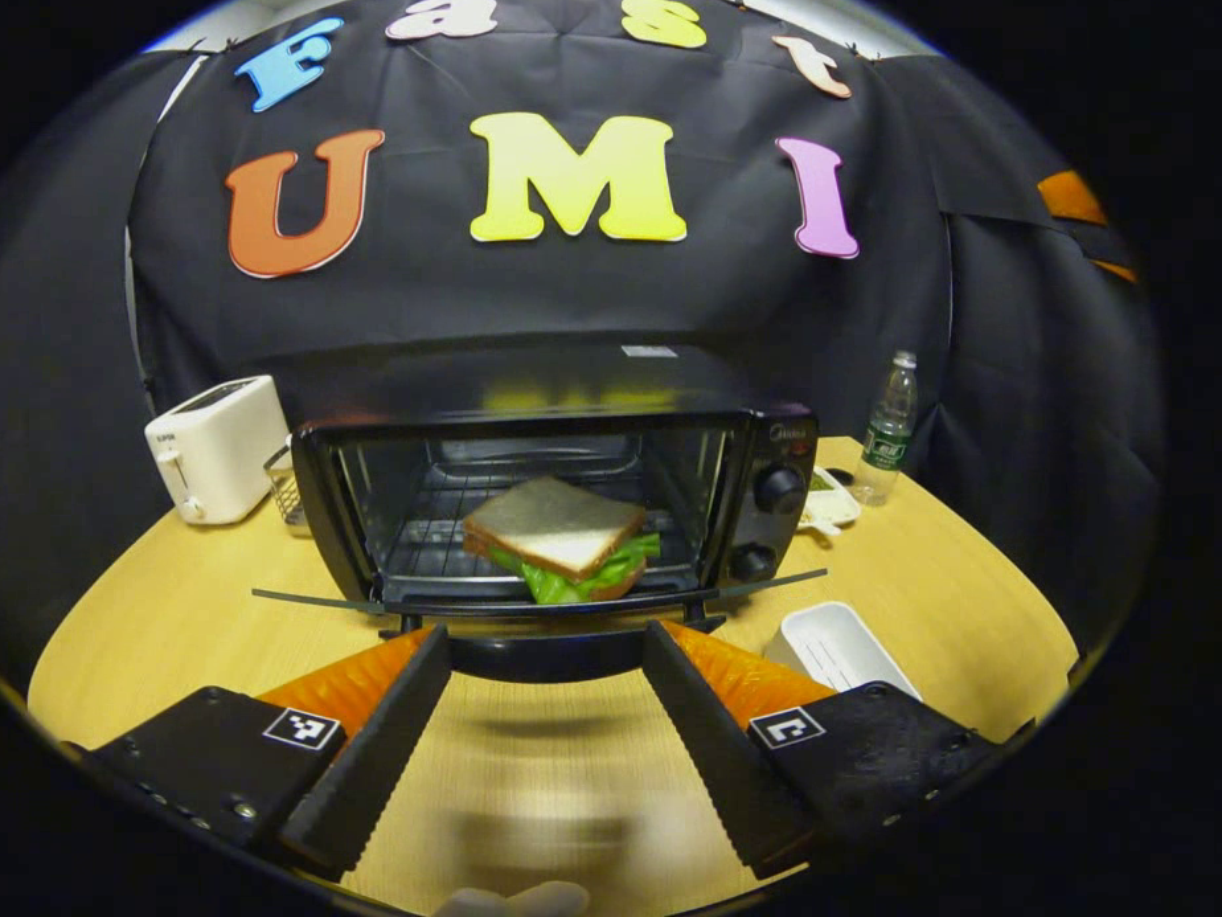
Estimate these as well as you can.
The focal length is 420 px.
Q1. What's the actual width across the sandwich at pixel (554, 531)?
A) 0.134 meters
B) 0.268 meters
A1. A

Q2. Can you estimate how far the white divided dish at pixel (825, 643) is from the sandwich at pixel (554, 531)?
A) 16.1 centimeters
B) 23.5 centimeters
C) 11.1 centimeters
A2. B

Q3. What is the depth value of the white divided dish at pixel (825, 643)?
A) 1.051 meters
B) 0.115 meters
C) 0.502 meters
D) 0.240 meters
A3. D

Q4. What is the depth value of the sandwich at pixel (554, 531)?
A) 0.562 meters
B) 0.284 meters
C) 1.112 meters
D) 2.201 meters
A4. B

